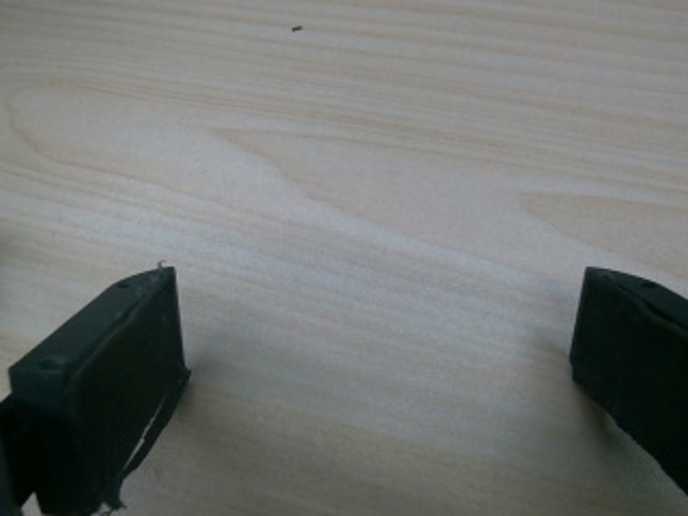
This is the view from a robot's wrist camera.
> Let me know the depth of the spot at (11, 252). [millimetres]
Close to 117 millimetres.
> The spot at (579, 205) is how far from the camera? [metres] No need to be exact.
The depth is 0.12 metres.
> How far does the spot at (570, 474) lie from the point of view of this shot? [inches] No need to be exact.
About 4 inches from the camera.
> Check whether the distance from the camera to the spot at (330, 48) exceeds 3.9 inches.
Yes
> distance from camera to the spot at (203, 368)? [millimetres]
That's 101 millimetres.
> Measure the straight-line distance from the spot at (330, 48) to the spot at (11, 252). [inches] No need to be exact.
Straight line: 4 inches.
